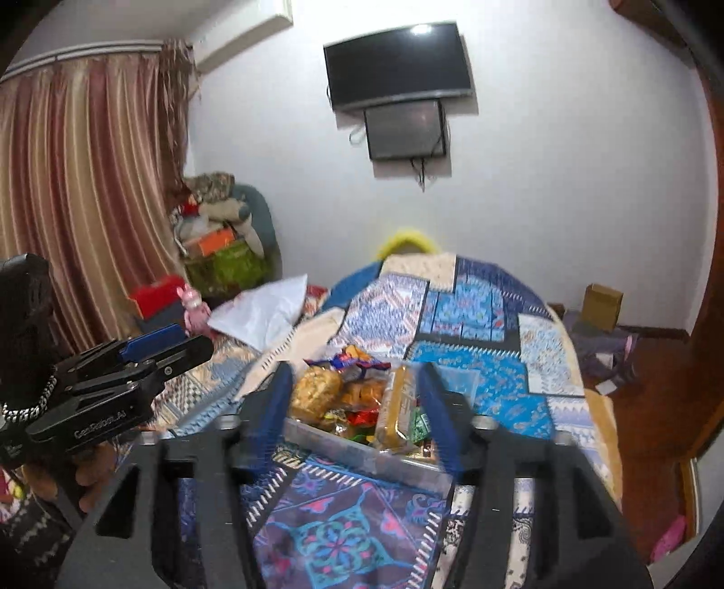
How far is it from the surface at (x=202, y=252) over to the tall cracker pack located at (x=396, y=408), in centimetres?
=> approximately 151.5 centimetres
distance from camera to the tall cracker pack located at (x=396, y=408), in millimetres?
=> approximately 281 millimetres
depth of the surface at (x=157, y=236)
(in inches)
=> approximately 59.2 inches
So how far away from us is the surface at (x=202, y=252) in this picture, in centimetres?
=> approximately 142.7 centimetres
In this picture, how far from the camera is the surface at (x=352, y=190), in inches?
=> approximately 58.4 inches
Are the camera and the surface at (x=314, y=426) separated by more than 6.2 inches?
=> yes
